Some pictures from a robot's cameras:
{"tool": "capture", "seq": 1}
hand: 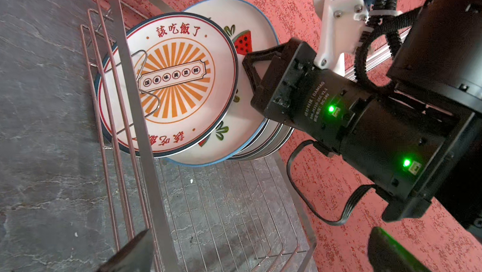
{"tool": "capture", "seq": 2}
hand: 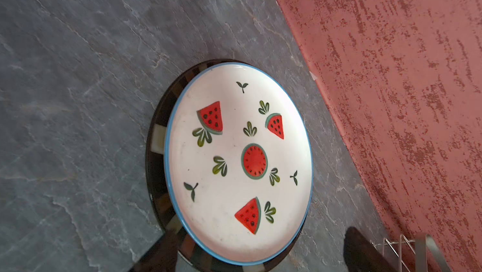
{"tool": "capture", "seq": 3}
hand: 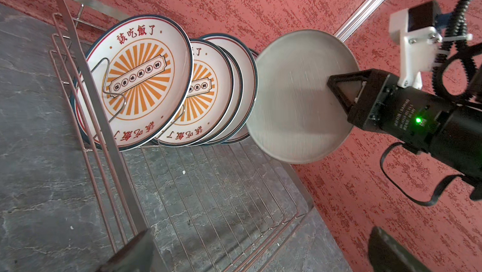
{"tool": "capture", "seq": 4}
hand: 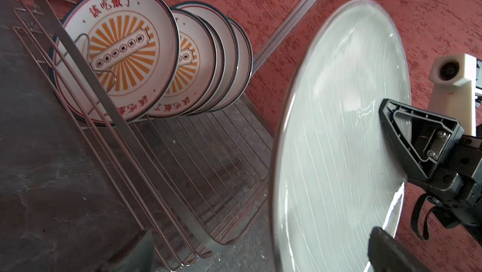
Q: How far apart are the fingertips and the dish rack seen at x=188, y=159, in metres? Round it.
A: 0.34 m
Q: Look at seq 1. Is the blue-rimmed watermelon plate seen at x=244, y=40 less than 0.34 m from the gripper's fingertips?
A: Yes
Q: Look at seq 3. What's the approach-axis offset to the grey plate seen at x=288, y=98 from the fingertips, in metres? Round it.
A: 0.28 m
